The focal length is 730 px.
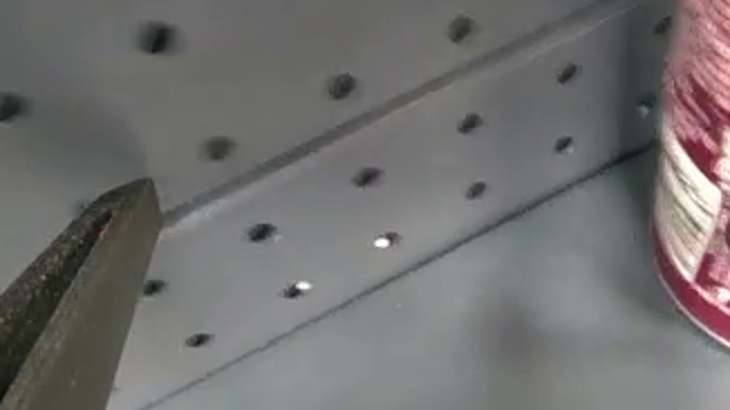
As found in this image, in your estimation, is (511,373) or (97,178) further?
(511,373)

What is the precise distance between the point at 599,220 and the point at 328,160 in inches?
3.11

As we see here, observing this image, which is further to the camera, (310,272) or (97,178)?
(310,272)

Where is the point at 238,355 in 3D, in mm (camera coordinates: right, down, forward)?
(-32, 38, 184)

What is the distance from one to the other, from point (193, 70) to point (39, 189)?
3.4 centimetres

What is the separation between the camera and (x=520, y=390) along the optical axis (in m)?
0.17

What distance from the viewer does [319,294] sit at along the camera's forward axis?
0.18m

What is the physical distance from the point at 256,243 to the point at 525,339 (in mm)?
68

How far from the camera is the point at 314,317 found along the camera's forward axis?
188mm

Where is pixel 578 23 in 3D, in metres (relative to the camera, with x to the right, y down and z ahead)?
(0.046, -0.039, 0.159)

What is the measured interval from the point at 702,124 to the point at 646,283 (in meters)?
0.06

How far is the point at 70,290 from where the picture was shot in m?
0.10

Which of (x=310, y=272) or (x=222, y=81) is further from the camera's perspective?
(x=310, y=272)

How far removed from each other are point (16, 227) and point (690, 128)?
124 millimetres

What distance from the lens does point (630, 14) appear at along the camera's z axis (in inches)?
6.46

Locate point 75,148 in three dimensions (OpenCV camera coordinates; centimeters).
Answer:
(-5.0, -0.9, 12.7)

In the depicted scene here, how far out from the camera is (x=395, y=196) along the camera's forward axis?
17.2 centimetres

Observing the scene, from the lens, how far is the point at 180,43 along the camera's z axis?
0.12 m

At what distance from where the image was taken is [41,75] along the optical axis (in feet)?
0.38

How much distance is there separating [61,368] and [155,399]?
0.10 metres

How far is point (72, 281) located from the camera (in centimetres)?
10.0
